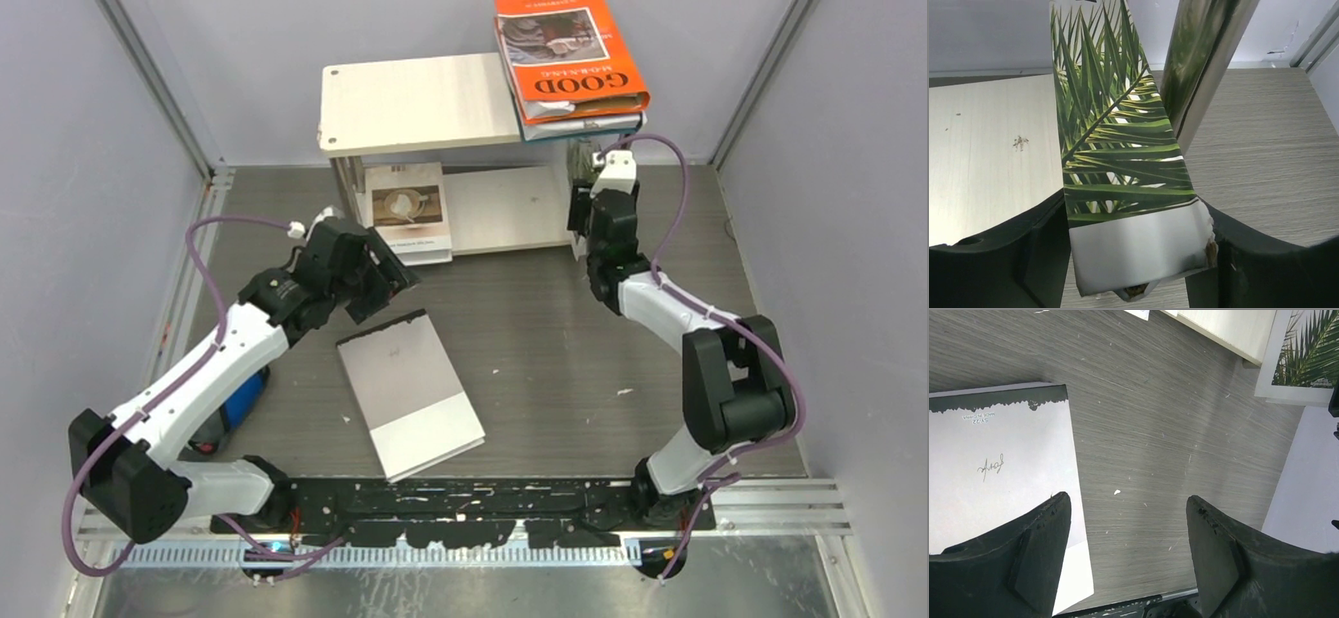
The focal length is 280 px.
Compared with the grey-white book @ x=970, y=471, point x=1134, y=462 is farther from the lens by 166mm.
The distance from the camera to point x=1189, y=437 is 468mm.
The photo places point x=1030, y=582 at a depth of 90mm.
